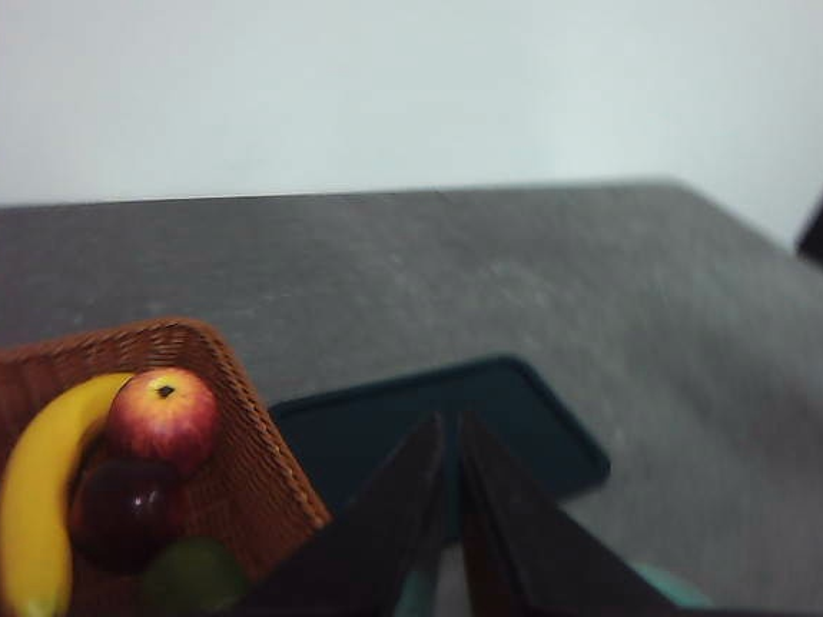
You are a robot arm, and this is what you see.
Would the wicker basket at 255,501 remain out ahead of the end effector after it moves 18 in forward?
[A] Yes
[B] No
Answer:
B
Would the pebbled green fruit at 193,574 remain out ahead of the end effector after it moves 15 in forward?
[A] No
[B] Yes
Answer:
A
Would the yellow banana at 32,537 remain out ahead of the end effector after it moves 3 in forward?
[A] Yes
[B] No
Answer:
A
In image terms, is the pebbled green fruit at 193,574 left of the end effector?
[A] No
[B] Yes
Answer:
B
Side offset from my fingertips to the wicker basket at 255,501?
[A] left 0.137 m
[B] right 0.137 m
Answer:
A
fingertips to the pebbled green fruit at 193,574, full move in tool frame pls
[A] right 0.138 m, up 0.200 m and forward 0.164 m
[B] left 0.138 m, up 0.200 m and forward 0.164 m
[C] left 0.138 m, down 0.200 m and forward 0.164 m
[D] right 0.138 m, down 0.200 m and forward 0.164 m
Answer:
C
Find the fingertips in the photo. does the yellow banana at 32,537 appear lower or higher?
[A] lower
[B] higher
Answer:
A
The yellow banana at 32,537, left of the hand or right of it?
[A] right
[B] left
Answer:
B
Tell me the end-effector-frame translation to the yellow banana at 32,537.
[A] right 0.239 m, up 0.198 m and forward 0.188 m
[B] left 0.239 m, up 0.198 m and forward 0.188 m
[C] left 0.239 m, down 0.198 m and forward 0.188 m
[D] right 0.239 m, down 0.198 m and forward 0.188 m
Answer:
C
